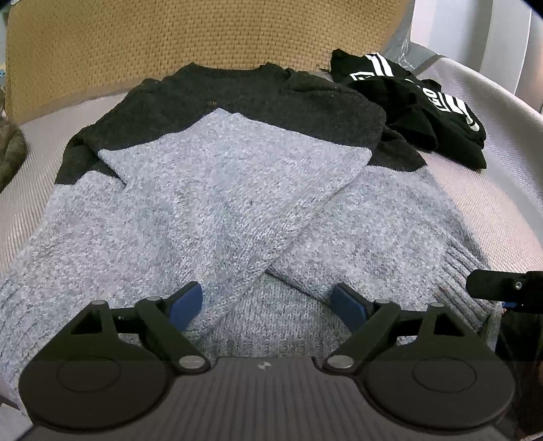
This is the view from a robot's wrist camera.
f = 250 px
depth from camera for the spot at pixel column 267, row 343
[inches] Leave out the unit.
5.4
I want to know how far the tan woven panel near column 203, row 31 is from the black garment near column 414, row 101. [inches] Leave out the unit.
18.8
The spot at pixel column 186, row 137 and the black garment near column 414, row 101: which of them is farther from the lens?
black garment near column 414, row 101
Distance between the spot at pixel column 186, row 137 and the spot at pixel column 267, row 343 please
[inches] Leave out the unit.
9.4
